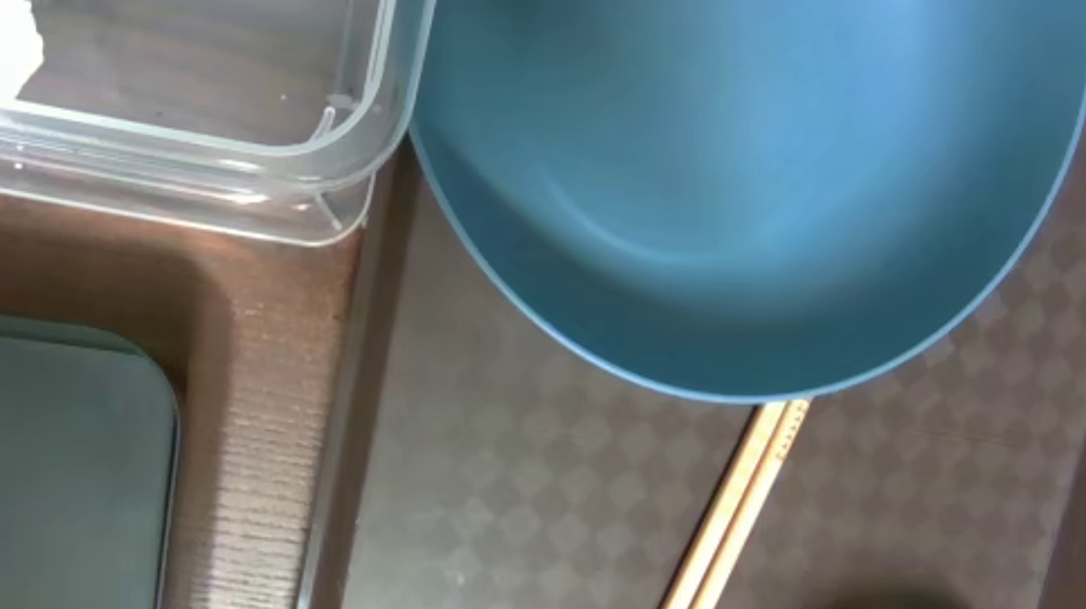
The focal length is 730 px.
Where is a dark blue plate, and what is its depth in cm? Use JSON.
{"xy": [758, 176], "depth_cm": 24.9}
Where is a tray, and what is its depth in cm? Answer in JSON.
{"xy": [489, 513], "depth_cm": 25.1}
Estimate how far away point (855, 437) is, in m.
0.267
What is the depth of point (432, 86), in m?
0.221
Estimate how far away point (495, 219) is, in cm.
22.4
